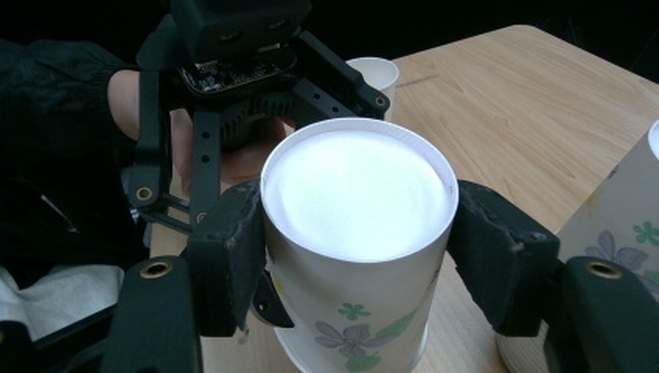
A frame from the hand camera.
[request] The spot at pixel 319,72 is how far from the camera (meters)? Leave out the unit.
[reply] 0.170
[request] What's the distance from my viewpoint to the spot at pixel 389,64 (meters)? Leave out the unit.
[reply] 0.359
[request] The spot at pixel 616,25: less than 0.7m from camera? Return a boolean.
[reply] False
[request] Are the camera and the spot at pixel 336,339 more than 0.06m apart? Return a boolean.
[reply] True
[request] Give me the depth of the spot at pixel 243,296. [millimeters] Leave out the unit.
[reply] 74
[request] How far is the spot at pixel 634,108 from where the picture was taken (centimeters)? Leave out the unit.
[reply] 37.7
